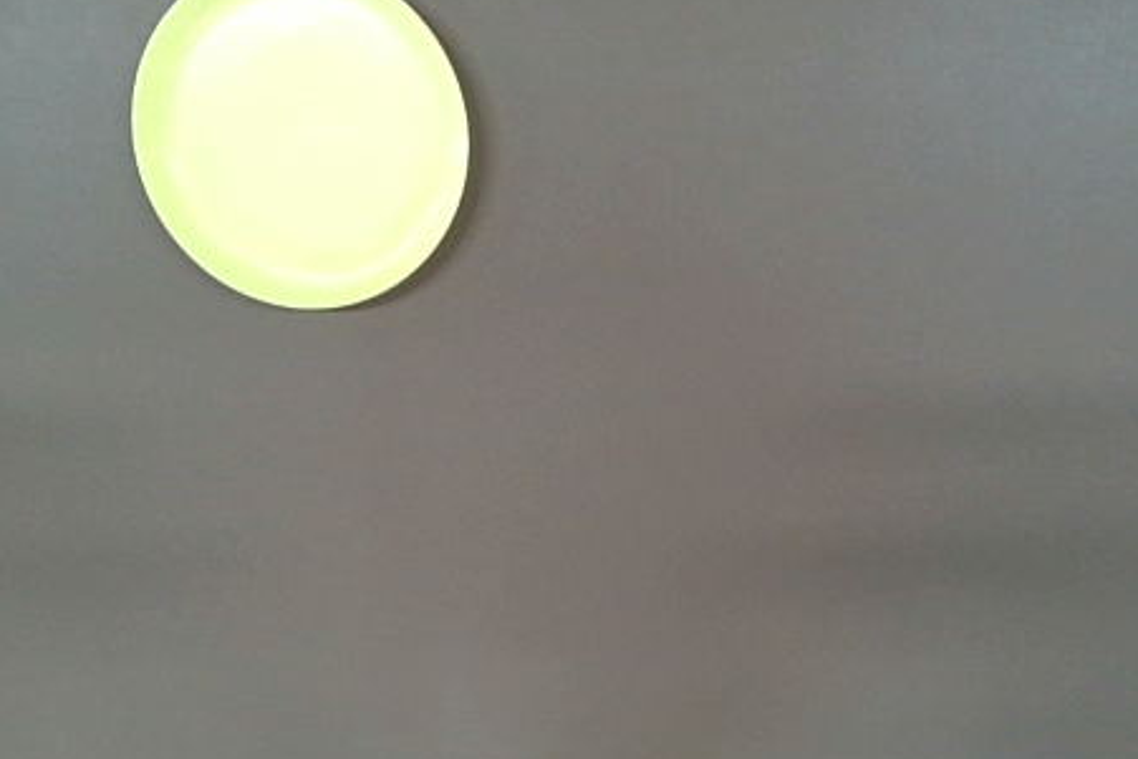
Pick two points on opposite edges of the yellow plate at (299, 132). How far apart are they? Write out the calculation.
True span ≈ 18.7 cm
Opposite edges: (132, 132), (470, 132)
Span in the image = 470 - 132 = 338 px
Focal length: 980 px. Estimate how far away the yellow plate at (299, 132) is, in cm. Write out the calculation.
Distance = focal length · true span / span in the image = 980 · 18.7 / 338 = 54.2 cm
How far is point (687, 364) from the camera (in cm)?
58.8
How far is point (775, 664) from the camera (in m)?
0.649
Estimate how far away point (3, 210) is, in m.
0.564
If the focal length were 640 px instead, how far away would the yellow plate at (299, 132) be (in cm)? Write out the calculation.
Distance = focal length · true span / span in the image = 640 · 18.7 / 338 = 35.4 cm
